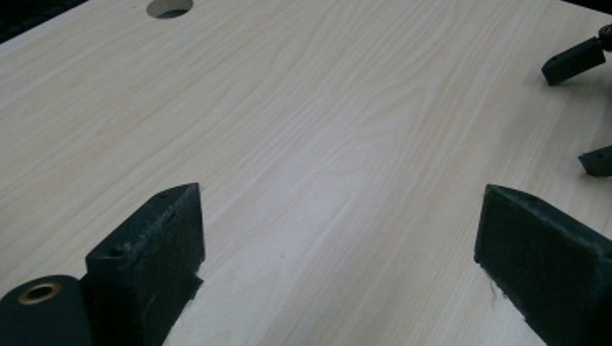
Need depth of point (x=482, y=190) from the camera. Answer in mm.
=> 245 mm
Estimate how far from the lens point (x=23, y=102) is. Answer in mm.
=> 303 mm
How far back from the lens is point (x=556, y=35), in mm?
=> 349 mm
Depth to point (x=492, y=195), please. Answer in mm.
=> 89 mm
distance camera point (x=579, y=262)
Answer in mm.
=> 65 mm
Depth ordering question: point (x=328, y=246) in front of point (x=241, y=345) relative to the camera? Write 1 for yes and 0 for no.
=> 0
